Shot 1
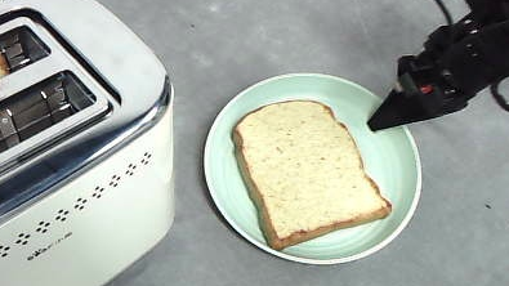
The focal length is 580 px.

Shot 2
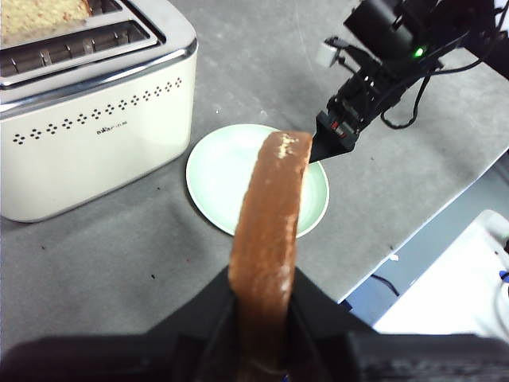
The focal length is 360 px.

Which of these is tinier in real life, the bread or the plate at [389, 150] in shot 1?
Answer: The bread
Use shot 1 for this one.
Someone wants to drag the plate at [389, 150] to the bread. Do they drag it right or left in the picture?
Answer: Left
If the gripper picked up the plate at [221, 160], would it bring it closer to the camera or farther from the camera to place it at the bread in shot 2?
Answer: Closer
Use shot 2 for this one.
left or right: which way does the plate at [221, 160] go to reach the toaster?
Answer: Left
